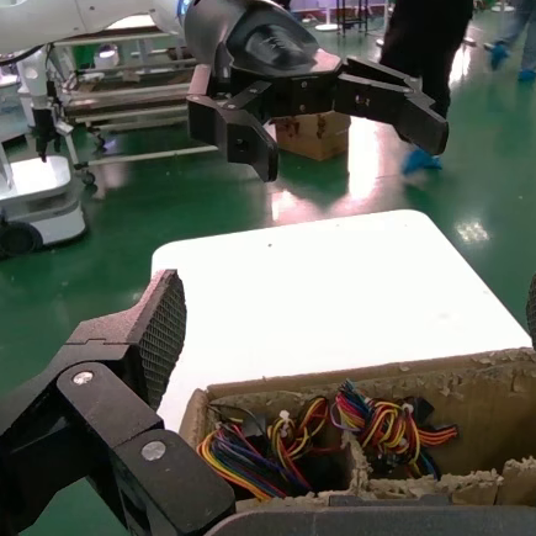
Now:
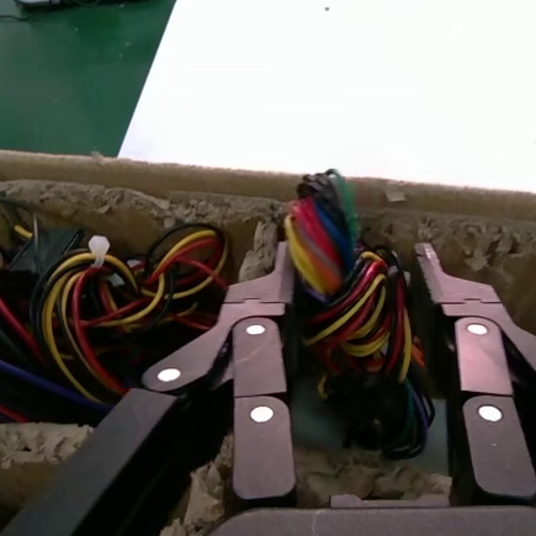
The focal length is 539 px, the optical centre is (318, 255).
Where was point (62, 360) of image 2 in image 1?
[286, 472]
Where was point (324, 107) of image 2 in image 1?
[291, 318]
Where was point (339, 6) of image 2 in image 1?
[278, 242]
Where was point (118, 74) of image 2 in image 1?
[60, 312]
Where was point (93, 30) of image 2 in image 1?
[28, 276]
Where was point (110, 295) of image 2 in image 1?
[284, 443]
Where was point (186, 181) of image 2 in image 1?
[309, 381]
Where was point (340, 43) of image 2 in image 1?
[288, 269]
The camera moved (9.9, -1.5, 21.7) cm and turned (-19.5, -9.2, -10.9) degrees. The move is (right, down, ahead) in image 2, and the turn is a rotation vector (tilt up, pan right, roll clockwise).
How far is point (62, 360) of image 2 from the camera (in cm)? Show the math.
In image 1: (286, 472)
Lens distortion: small
With the camera's turn undone = (286, 472) rotated by (19.5, 9.2, 10.9) degrees = (351, 277)
Disparity in x = 351 − 62 = 289 px
Pixels from centre = 351 − 318 = 33 px
Depth = (focal length × move right − pixels from centre × move ahead) / disparity = (539 × 9.9 − 33 × 21.7) / 289 = (5336.1 − 716.1) / 289 = 4620 / 289 = 16.0 cm
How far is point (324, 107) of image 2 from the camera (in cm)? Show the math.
In image 1: (291, 318)
Lens distortion: small
With the camera's turn undone = (291, 318) rotated by (19.5, 9.2, 10.9) degrees = (385, 135)
Disparity in x = 385 − 324 = 61 px
Pixels from centre = 385 − 318 = 67 px
Depth = (focal length × move right − pixels from centre × move ahead) / disparity = (539 × 9.9 − 67 × 21.7) / 61 = (5336.1 − 1453.9) / 61 = 3882.2 / 61 = 63.6 cm
